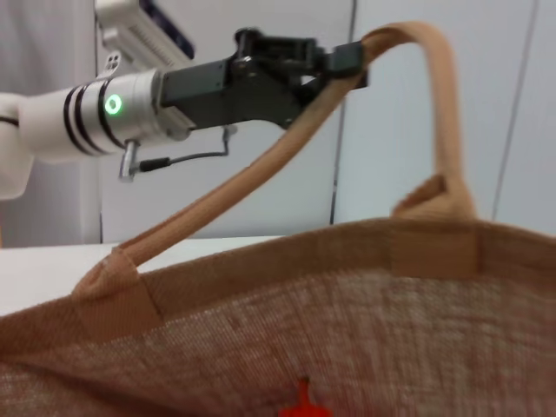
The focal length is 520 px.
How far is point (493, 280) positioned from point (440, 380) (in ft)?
0.215

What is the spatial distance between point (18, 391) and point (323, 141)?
0.687 m

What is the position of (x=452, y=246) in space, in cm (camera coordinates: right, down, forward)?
(7.3, 1.6, 22.9)

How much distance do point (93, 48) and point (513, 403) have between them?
0.703 meters

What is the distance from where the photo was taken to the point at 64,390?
0.949 ft

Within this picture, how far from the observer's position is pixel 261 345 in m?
0.273

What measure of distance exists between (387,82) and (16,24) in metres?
0.588

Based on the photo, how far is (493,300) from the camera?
23.8 cm

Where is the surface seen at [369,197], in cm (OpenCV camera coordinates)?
(13.5, -1.9, 82.7)

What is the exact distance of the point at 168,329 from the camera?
26.6 centimetres

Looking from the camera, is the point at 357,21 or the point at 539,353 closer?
the point at 539,353

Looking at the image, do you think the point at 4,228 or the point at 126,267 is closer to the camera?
the point at 126,267

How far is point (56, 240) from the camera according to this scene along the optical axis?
0.872 meters

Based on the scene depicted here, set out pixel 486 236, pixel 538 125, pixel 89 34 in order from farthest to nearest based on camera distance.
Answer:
pixel 89 34 → pixel 538 125 → pixel 486 236

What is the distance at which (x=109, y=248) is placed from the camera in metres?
0.790

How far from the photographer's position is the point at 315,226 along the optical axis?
0.942m

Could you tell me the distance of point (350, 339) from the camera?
26.9 cm

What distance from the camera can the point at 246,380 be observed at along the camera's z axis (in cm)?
29.1

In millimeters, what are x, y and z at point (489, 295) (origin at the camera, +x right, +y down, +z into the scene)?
(92, 39, 238)

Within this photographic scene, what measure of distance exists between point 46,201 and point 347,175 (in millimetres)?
503

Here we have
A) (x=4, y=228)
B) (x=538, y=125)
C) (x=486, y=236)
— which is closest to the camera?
(x=486, y=236)

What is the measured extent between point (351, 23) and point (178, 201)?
1.285ft

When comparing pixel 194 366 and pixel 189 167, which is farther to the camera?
pixel 189 167
